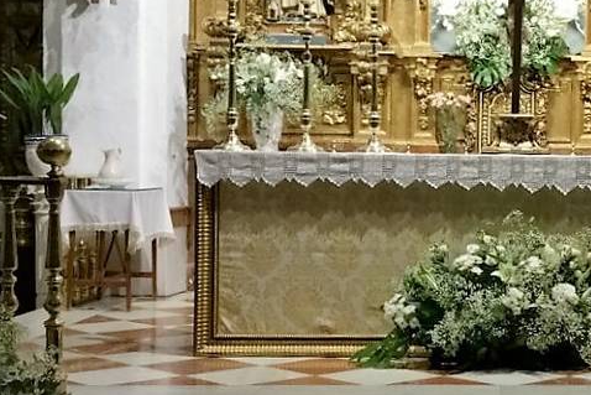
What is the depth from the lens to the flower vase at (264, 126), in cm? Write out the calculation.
Edge pixels: (266, 107), (266, 151)
Actual size across the line of sight ≈ 28.1 cm
Size in pixels = 151 - 107 = 44 px
Focal length ≈ 1110 px
Distance = focal length × actual size / size in pixels = 1110 × 28.1 / 44 = 708.9 cm
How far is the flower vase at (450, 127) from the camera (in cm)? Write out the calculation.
Edge pixels: (450, 106), (450, 153)
Actual size across the line of sight ≈ 28.4 cm
Size in pixels = 153 - 106 = 47 px
Distance = focal length × actual size / size in pixels = 1110 × 28.4 / 47 = 670.7 cm
